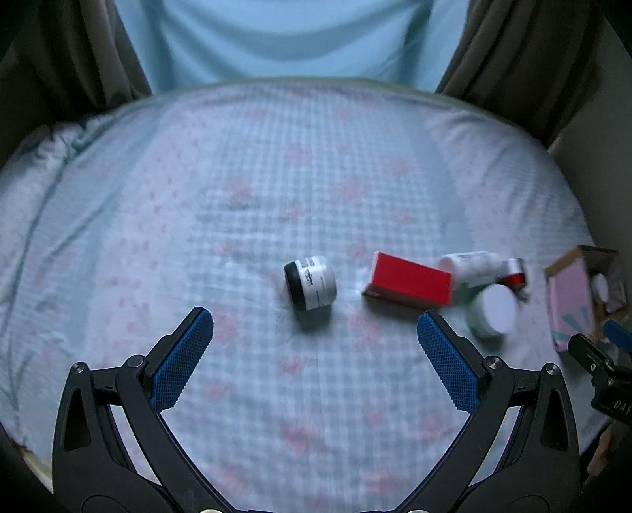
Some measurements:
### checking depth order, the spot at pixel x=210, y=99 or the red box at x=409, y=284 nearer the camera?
red box at x=409, y=284

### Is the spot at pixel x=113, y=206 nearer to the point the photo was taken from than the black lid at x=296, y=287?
no

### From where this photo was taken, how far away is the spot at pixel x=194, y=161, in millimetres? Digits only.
358

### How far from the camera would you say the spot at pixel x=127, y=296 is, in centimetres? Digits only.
24.8

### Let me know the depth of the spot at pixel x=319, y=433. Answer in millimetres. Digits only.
197

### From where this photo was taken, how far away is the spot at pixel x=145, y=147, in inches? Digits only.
14.9

